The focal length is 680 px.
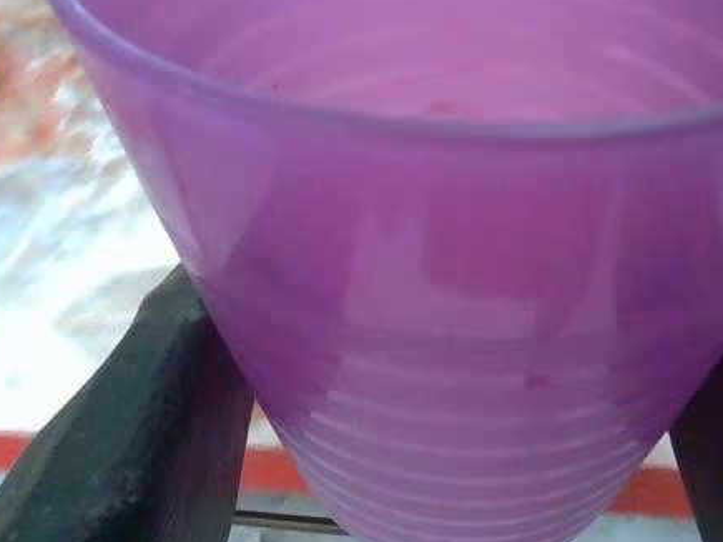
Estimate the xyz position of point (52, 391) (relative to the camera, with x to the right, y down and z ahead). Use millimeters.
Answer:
(-85, 33, 192)

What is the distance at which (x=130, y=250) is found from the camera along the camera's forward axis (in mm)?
232

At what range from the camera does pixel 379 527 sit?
8.8 cm

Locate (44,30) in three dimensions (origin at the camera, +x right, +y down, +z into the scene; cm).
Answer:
(-21.8, -16.6, 47.0)

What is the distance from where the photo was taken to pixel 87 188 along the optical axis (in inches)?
10.68

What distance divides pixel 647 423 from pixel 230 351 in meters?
0.046

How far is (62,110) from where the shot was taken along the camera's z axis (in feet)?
1.128

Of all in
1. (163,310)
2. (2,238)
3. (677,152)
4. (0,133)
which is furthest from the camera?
(0,133)

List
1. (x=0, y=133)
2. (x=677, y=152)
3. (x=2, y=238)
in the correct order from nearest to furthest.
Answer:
(x=677, y=152) < (x=2, y=238) < (x=0, y=133)

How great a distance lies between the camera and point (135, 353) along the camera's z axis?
68 mm

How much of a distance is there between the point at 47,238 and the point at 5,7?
38.9cm

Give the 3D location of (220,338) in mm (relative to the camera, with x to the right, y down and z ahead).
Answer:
(-15, 7, 74)

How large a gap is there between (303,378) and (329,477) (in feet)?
0.079

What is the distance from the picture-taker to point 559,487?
0.241 feet

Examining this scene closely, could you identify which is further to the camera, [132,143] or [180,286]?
[180,286]

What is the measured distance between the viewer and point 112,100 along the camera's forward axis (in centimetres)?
5.3

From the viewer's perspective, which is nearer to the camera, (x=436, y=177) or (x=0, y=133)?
(x=436, y=177)

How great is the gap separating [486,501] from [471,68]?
57 mm

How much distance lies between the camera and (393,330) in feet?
0.175

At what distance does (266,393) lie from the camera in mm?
74

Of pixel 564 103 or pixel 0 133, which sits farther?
pixel 0 133

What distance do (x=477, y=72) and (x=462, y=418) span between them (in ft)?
0.171
